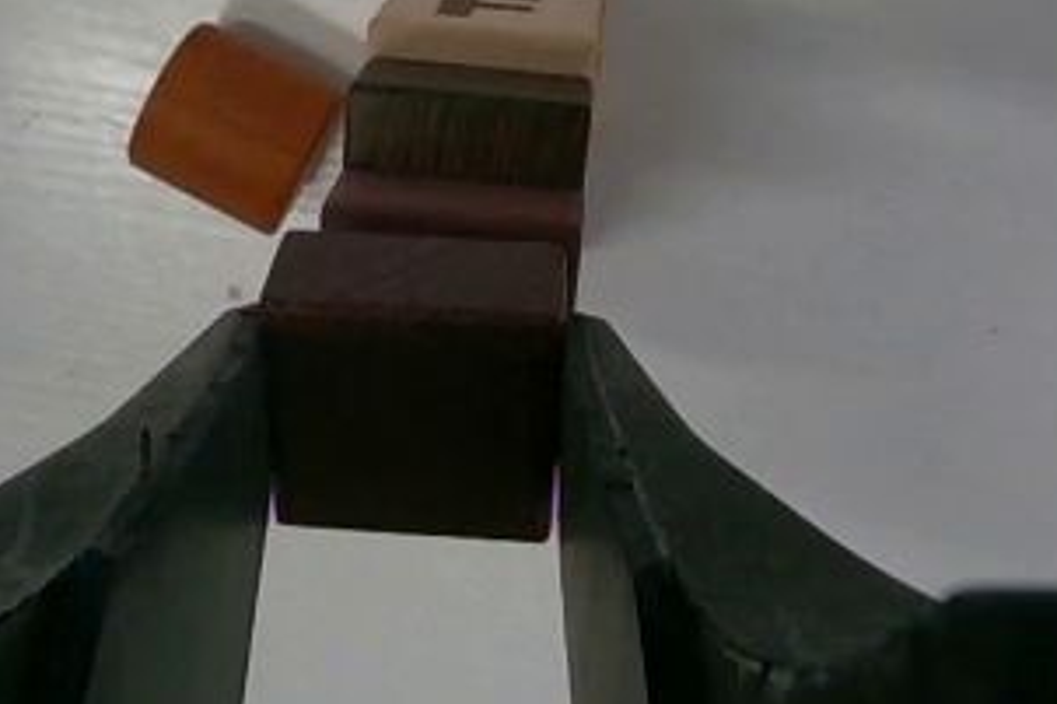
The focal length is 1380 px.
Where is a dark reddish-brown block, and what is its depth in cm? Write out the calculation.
Location: (411, 344)
Edge pixels: (400, 529), (419, 235)
Apparent span = √((419 - 400)² + (529 - 235)²) = 295 px
True span ≈ 3.2 cm
Depth = focal length · true span / apparent span = 1380 · 3.2 / 295 = 15.0 cm
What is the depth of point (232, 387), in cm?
12.3
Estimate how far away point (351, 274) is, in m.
0.144
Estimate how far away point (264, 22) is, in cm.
25.9
